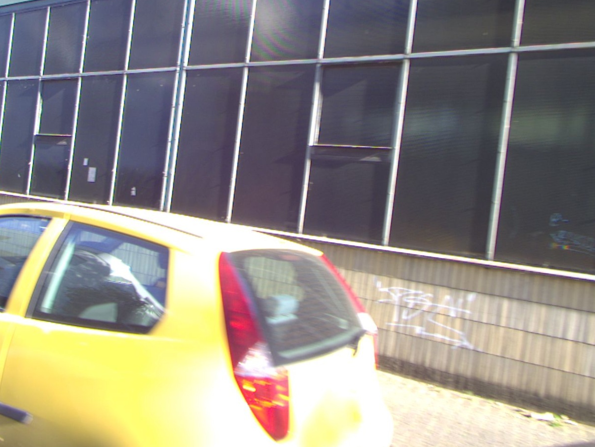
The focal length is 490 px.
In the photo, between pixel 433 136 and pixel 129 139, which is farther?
pixel 129 139

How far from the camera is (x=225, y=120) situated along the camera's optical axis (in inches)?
241

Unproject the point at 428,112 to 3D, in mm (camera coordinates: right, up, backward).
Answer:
(1306, 1079, -5114)

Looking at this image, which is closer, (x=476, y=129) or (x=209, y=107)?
(x=476, y=129)

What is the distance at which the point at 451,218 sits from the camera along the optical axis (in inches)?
195

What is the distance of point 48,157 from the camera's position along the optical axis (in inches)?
294

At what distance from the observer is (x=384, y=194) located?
206 inches

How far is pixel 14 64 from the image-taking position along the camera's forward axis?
7.88m

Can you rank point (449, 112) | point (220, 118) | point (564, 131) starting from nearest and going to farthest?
1. point (564, 131)
2. point (449, 112)
3. point (220, 118)

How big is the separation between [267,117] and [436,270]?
250 cm

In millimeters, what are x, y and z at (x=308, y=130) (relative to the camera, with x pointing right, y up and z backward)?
(110, 1020, -5632)

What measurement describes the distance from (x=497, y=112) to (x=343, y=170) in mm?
1571

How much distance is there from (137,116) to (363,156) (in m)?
3.37

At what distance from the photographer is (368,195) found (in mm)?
5259

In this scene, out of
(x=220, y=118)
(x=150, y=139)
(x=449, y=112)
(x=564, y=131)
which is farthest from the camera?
(x=150, y=139)

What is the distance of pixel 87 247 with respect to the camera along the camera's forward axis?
2.26 m

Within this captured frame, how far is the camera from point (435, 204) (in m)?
5.06

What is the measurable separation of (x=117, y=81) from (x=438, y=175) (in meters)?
4.71

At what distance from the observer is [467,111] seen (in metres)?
4.94

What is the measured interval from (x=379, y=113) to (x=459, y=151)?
892 mm

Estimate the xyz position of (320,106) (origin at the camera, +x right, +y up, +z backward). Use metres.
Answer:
(0.25, 1.28, -5.62)

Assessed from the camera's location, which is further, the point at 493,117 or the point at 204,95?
the point at 204,95

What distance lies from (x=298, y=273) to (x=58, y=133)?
668cm
